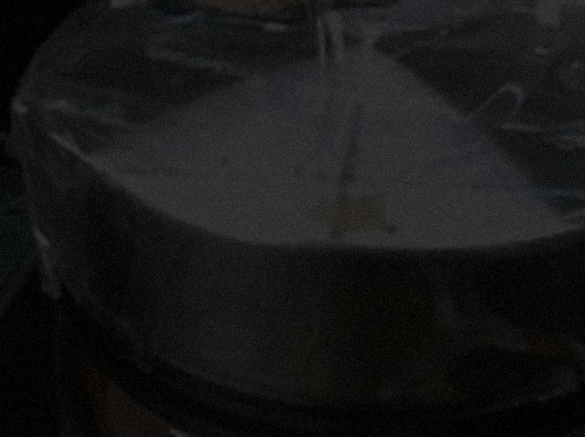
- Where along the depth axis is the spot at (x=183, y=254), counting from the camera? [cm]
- 6.0 cm.
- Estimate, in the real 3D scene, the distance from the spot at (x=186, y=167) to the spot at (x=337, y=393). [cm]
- 2.1 cm.
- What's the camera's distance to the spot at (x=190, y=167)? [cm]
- 6.3 cm.
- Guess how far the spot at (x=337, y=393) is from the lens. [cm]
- 6.4 cm.
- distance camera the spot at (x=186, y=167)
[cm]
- 6.3 cm.
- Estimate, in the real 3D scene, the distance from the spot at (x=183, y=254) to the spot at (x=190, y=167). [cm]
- 0.7 cm.
